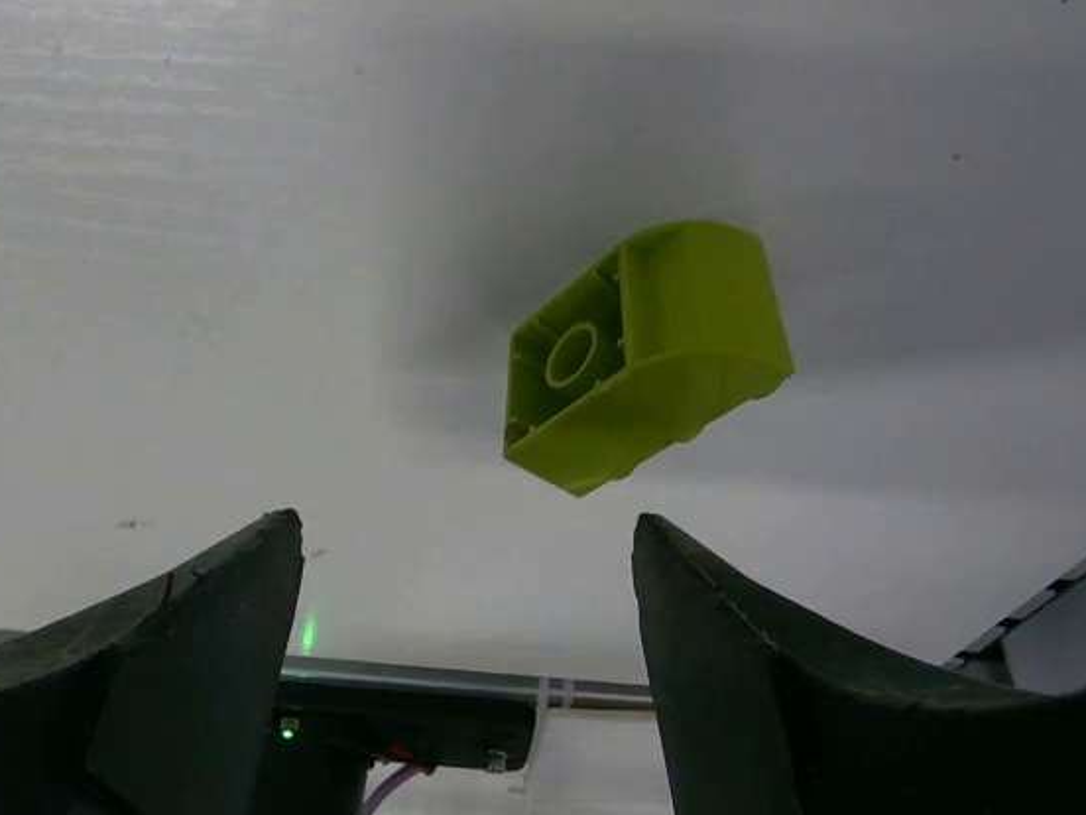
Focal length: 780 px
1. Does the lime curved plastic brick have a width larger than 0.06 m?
No
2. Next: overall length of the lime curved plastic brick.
0.051 m
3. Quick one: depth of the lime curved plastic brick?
0.119 m
